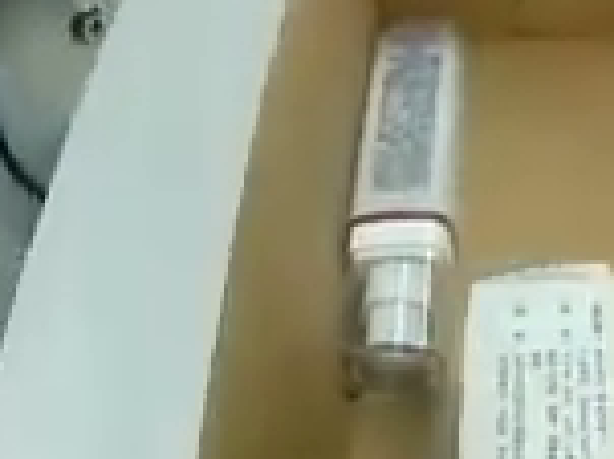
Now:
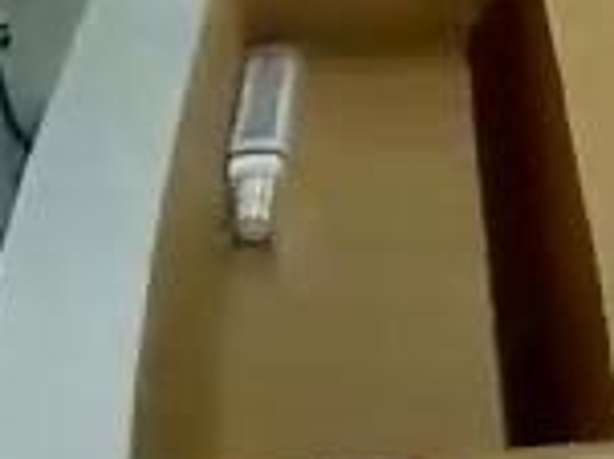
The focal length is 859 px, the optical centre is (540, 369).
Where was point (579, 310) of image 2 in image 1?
out of view
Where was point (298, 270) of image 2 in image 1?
hidden
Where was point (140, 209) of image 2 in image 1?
[205, 300]
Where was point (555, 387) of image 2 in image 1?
out of view
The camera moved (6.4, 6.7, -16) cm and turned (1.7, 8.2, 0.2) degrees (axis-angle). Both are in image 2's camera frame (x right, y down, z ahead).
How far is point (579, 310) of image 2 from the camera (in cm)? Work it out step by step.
Match in image 1: out of view, so can't triangulate
Estimated depth ≈ 30.7 cm
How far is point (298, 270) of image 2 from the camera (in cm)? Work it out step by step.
Match in image 1: hidden, so can't triangulate
Estimated depth ≈ 37.8 cm
